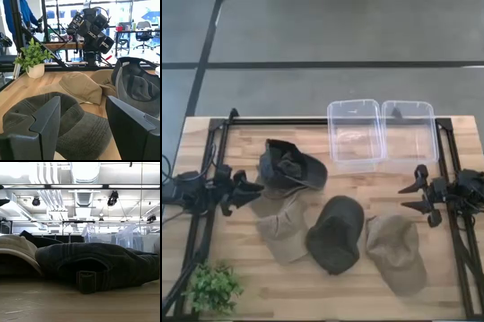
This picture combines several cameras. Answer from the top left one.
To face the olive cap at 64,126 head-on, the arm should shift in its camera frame down.
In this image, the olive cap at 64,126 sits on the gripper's left.
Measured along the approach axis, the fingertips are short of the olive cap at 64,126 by 15.0 cm.
